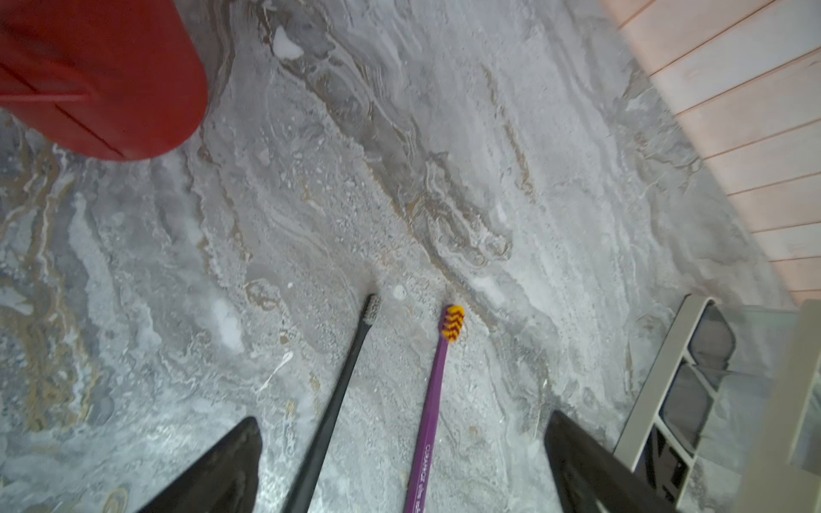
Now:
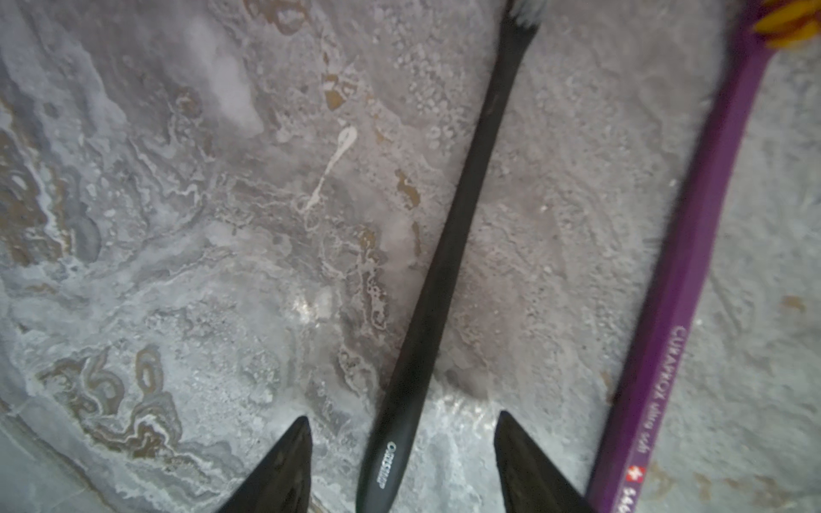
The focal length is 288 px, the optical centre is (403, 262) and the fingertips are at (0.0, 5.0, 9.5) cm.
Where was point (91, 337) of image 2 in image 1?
[73, 483]
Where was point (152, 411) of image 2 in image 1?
out of view
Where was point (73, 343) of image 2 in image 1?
[52, 490]
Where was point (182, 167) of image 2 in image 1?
[189, 368]
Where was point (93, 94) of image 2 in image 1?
[143, 328]
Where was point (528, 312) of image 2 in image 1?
[368, 441]
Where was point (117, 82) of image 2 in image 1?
[162, 323]
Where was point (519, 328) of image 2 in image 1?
[363, 450]
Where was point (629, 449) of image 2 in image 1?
out of view
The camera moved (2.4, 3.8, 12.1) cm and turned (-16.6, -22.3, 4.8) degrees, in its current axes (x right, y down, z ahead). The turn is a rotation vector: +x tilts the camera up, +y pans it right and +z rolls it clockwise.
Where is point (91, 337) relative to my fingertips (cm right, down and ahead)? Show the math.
Same point in image 1: (73, 483)
Lens distortion: small
Corrected for the turn = (73, 483) rotated by (16.6, 22.3, -4.8) degrees = (292, 350)
Parallax in x = 292 - 91 = 201 px
Pixels from centre = 292 - 403 = -111 px
Depth = (focal length * move right - pixels from centre * move ahead) / parallax = (288 * 2.4 - (-111) * 12.1) / 201 = (691.2 - (-1343.1)) / 201 = 2034.3 / 201 = 10.1 cm
Right of the camera = (x - centre x) * depth / focal length = (91 - 403) * 10.1 / 288 = -10.9 cm
Down from the camera = (y - centre y) * depth / focal length = (337 - 262) * 10.1 / 288 = 2.6 cm
Offset = (right, down, depth) - fingertips = (-10.9, 2.6, 10.1) - (0.0, 5.0, 9.5) = (-10.9, -2.4, 0.6) cm
Is that point where the fingertips would close? no
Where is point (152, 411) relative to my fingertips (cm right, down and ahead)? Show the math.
Same point in image 1: out of view, so can't triangulate
Depth ~ 11.0 cm
Right of the camera ~ -9.6 cm
Down from the camera ~ 5.4 cm
Offset = (right, down, depth) - fingertips = (-9.6, 5.4, 11.0) - (0.0, 5.0, 9.5) = (-9.6, 0.4, 1.5) cm
Is that point where the fingertips would close? no
